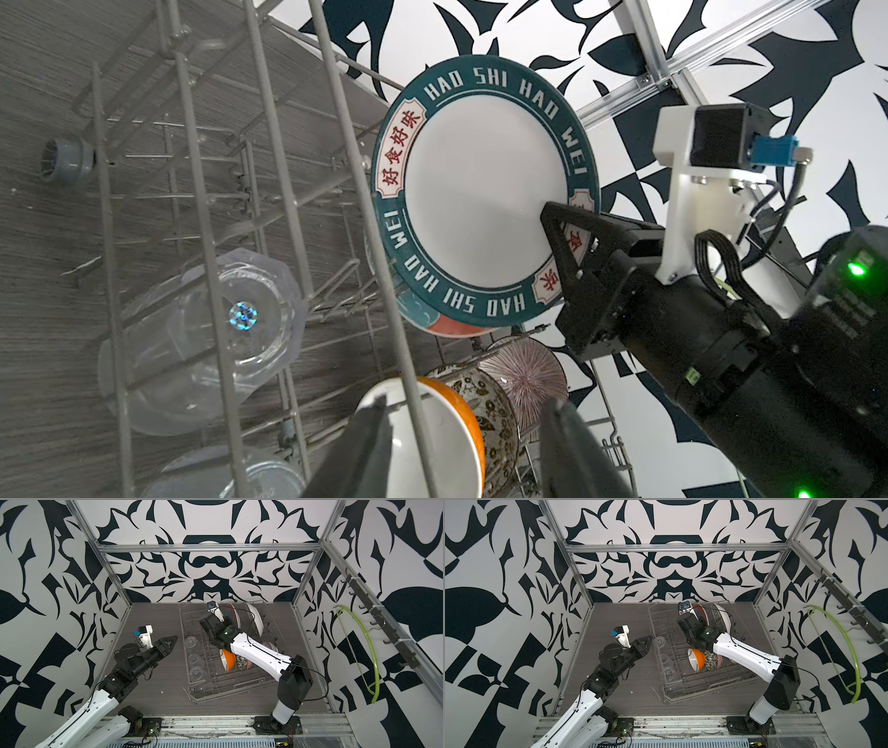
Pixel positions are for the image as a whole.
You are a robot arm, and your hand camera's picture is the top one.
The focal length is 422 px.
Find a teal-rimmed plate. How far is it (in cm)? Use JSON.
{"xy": [477, 196], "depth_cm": 34.7}
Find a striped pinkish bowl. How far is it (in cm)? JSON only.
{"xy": [525, 373], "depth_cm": 47.6}
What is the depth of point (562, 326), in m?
0.25
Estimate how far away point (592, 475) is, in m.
0.07
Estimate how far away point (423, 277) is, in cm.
34.9
